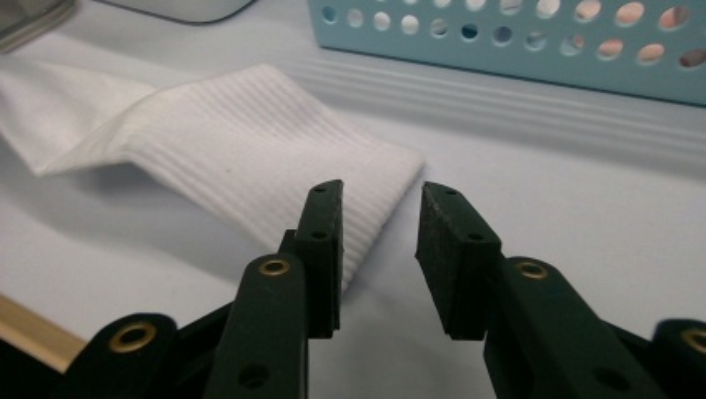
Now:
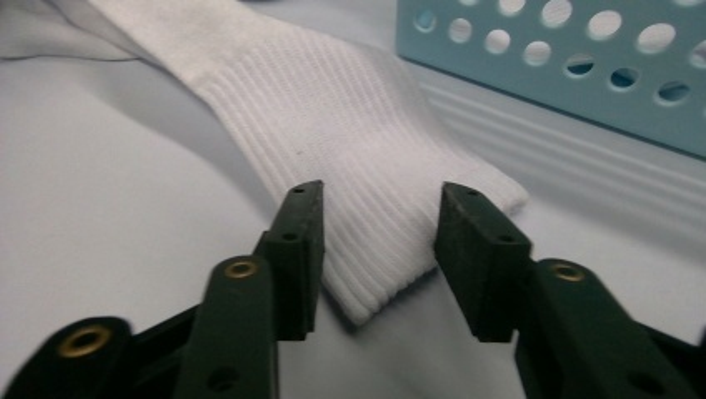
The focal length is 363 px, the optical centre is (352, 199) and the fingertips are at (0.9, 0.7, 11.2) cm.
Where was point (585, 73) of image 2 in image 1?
[475, 37]
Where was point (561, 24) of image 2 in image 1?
[448, 3]
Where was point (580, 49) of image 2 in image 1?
[465, 18]
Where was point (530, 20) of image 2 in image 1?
[425, 5]
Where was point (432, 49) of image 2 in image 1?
[349, 36]
